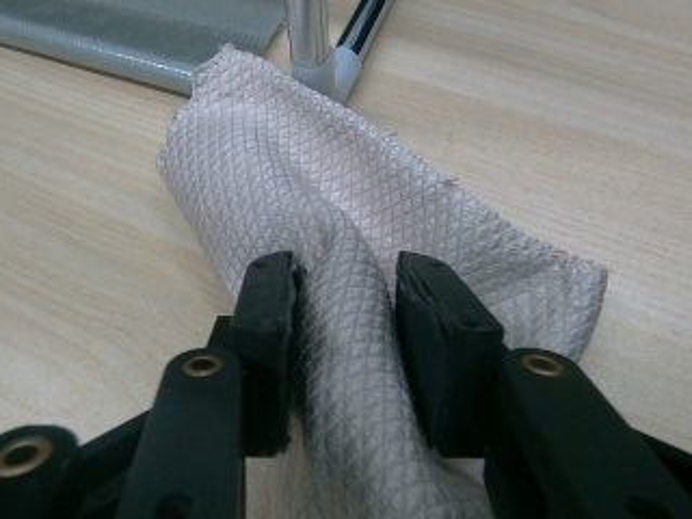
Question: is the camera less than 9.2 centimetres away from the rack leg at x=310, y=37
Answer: No

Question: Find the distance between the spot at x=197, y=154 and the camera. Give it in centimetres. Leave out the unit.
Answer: 11.7

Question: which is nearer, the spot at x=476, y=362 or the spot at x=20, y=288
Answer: spot at x=476, y=362

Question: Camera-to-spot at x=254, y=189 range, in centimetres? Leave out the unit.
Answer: 10.7

